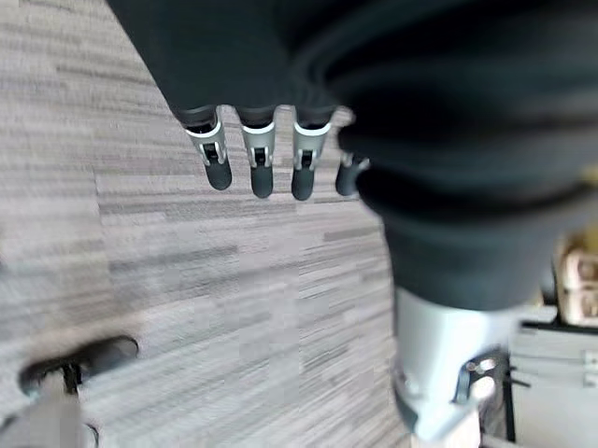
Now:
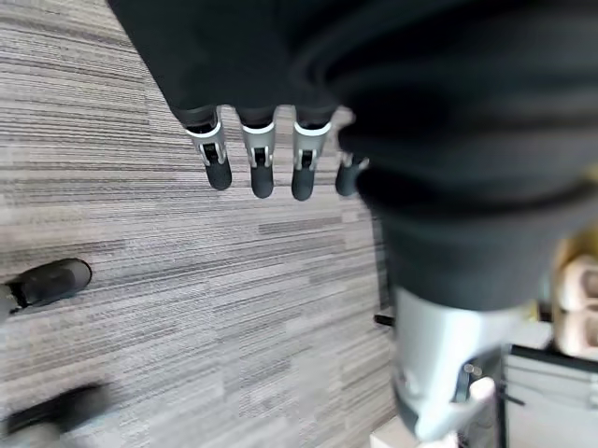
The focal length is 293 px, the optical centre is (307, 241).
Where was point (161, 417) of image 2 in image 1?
[265, 387]
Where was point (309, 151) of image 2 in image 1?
on the gripper
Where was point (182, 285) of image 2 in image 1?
[275, 282]
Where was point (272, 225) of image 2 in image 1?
[331, 234]
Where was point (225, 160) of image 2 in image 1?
on the gripper
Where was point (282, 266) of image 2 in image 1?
[339, 267]
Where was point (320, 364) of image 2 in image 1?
[369, 349]
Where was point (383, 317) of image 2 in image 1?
hidden
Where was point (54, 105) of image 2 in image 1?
hidden
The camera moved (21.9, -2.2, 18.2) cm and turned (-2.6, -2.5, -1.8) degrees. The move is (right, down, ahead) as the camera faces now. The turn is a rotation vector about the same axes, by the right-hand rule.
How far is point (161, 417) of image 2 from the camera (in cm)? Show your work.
In image 1: (265, 387)
Lens distortion: small
Without the rotation = (265, 387) rotated by (2.6, 2.5, 1.8) degrees = (274, 369)
Parallax in x = 274 - 161 = 113 px
Pixels from centre = 274 - 307 = -33 px
Depth = (focal length * move right - pixels from centre * move ahead) / parallax = (293 * 21.9 - (-33) * 18.2) / 113 = (6416.7 - (-600.6)) / 113 = 7017.3 / 113 = 62.1 cm
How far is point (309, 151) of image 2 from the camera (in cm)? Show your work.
In image 1: it moves with the camera, so can't triangulate
Estimated depth: about 14.0 cm
